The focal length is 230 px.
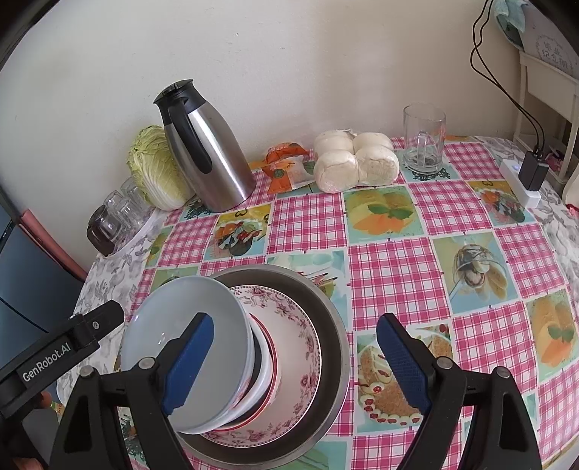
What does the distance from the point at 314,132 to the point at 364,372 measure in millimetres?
522

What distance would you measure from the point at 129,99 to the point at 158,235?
1.294ft

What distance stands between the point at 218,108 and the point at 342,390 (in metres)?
0.591

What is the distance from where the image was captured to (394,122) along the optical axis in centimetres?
48.9

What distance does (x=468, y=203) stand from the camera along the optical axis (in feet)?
0.986

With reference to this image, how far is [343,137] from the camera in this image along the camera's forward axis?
39.4 cm

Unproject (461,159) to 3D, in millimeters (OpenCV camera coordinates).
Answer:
(363, -169, 376)

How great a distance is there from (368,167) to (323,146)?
0.090 metres

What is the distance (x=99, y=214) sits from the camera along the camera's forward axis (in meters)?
0.490

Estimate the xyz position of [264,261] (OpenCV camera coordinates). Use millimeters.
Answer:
(-38, 40, 350)

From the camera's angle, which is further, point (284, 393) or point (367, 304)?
point (367, 304)

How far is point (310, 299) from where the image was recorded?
229 millimetres

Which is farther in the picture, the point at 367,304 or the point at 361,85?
the point at 361,85

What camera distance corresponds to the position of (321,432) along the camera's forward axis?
0.446 ft

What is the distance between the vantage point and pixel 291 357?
0.716 feet

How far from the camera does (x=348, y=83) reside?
0.432m

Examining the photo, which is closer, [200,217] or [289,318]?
[289,318]

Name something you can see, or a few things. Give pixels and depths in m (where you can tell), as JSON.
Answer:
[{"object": "steel thermos jug", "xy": [206, 155], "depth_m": 0.338}, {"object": "pink-flowered plate", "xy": [294, 325], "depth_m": 0.230}, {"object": "orange packet", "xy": [283, 168], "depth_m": 0.423}, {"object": "wide steel basin", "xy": [332, 318], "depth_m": 0.207}, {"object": "power strip", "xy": [520, 182]}, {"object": "pale blue bowl", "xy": [188, 315]}]
